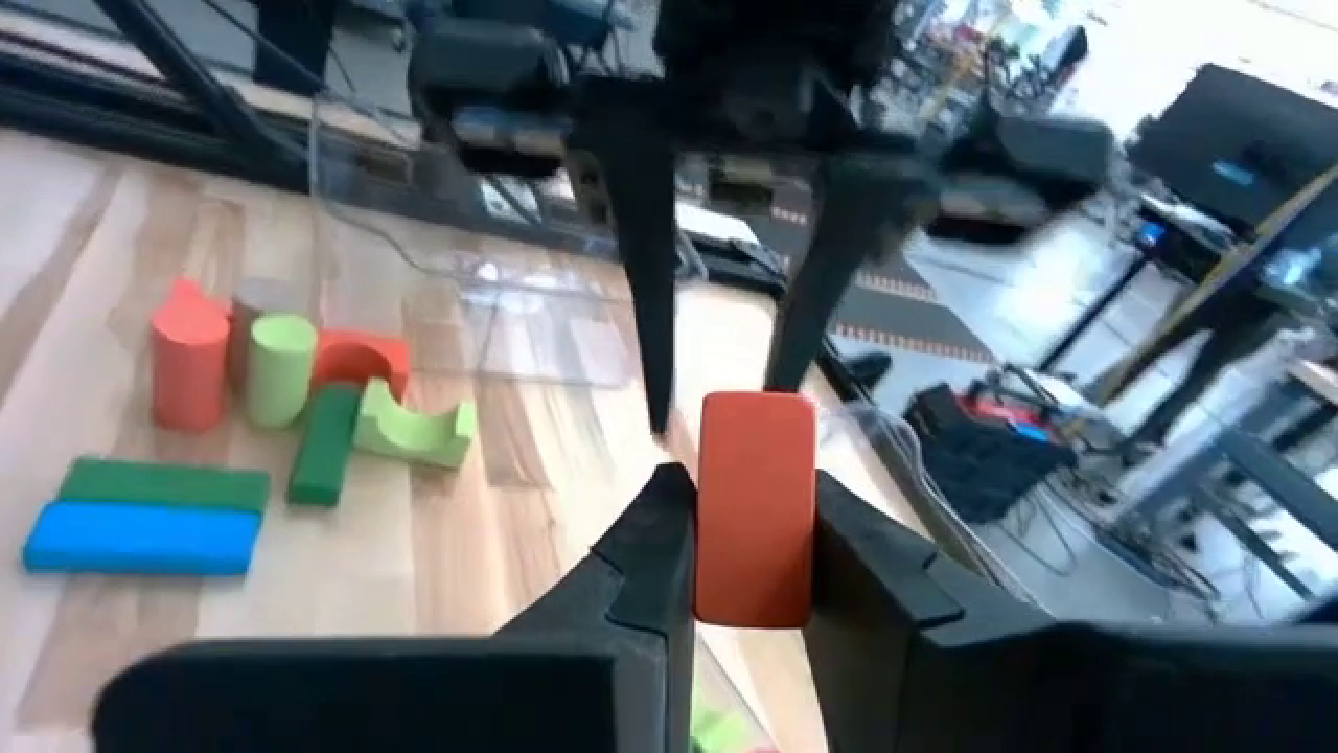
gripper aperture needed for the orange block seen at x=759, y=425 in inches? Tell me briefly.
0.6 in, roughly.

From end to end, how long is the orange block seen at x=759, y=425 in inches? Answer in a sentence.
That's around 1.2 in.

